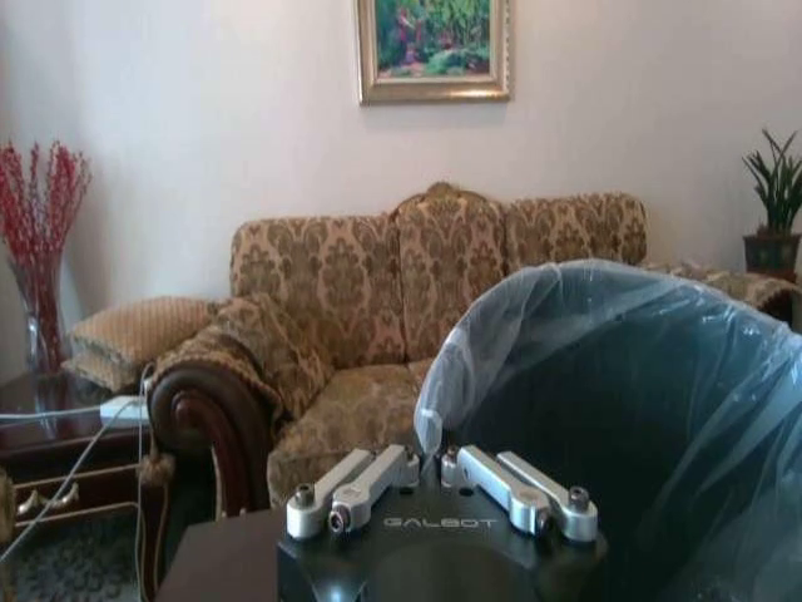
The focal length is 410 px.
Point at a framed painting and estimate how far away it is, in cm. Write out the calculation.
Location: (427, 50)
Endpoints: (359, 52), (509, 52)
Size in the image = 509 - 359 = 150 px
Real size ≈ 78.8 cm
Distance from the camera = focal length * real size / size in the image = 410 * 78.8 / 150 = 215.4 cm
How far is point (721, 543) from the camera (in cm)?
23.4
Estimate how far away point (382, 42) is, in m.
2.040
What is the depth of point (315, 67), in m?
2.011
